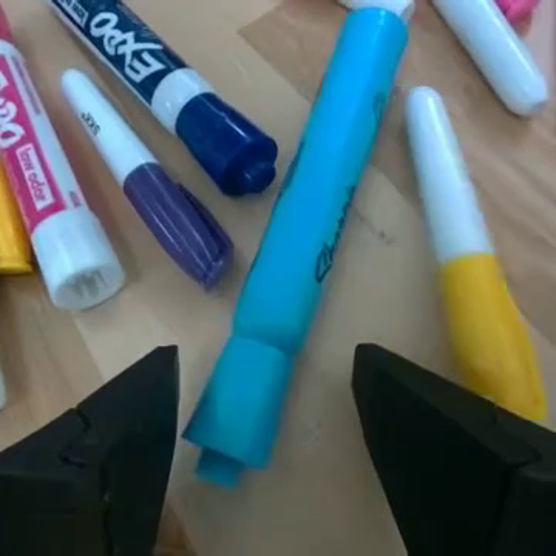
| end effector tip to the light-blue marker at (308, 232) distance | 3.1 centimetres. |
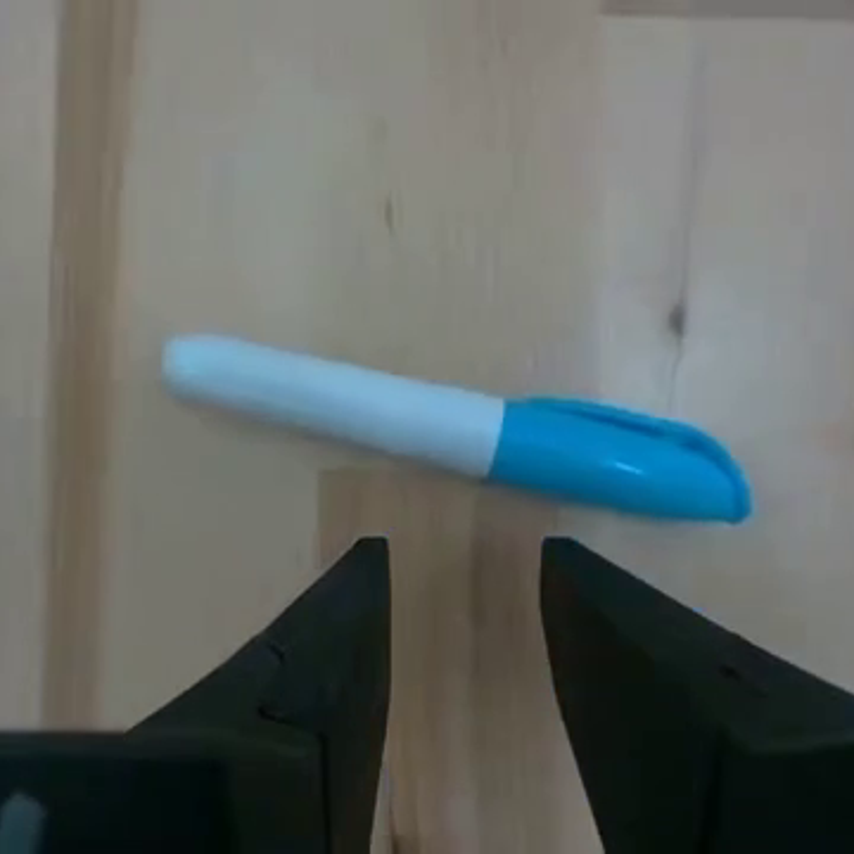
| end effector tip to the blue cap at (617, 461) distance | 2.6 centimetres. |
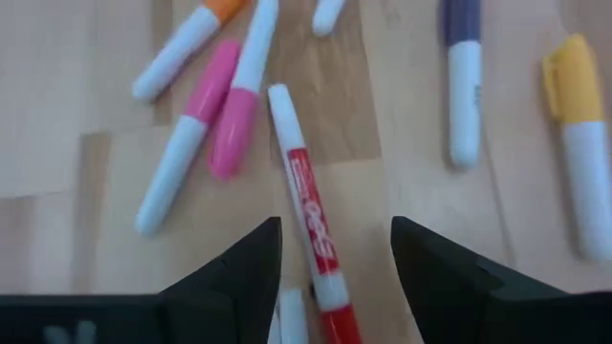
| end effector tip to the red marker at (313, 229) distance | 1.1 centimetres. |
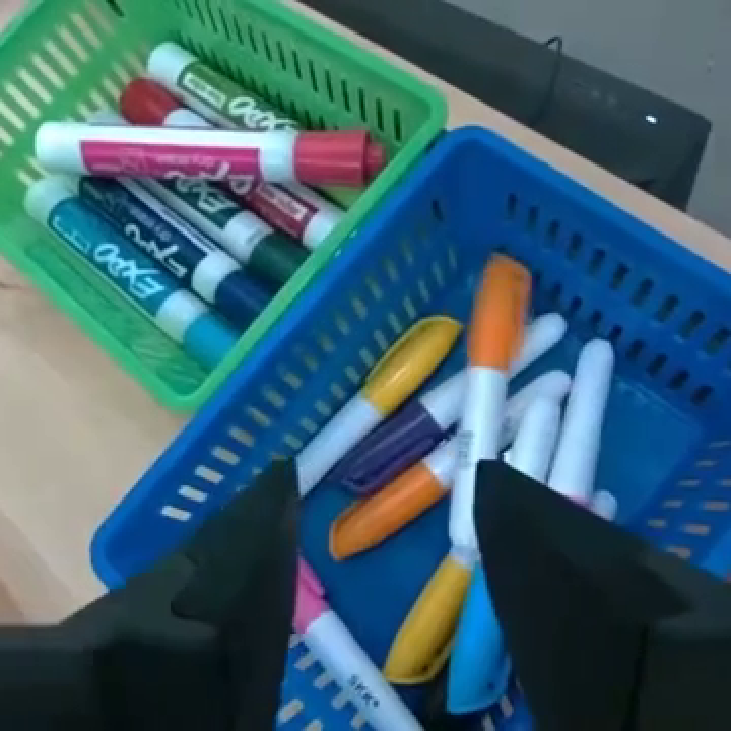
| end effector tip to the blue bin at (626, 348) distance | 11.7 centimetres. |
